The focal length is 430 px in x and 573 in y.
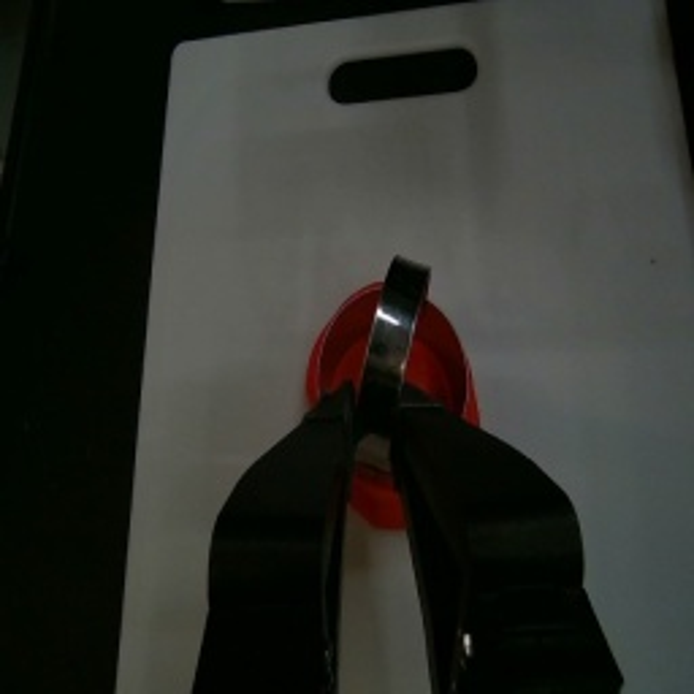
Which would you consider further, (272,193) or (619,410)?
(272,193)

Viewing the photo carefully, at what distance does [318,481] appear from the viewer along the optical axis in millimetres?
84

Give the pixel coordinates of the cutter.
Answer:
(394, 323)

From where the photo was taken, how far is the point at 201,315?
0.235 m

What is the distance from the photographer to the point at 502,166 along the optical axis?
22.7cm

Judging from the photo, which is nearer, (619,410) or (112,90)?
(619,410)

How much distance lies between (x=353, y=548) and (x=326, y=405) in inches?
3.85

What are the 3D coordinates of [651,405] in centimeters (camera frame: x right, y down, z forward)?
(14.1, 2.0, 19.2)

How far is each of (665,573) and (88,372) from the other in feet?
0.963

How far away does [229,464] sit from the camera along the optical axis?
0.215 m

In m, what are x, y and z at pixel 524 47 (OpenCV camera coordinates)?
(0.103, -0.129, 0.240)

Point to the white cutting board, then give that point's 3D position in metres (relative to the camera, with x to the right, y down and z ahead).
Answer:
(245, 329), at (-0.053, -0.008, 0.230)

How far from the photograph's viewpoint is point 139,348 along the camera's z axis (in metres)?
0.237

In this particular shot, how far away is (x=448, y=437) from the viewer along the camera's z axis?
97mm

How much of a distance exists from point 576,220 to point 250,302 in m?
0.173

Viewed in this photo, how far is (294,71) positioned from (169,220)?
0.102 meters

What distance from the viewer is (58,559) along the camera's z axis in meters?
0.217

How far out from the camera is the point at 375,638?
0.619 feet

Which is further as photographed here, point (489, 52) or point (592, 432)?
point (489, 52)
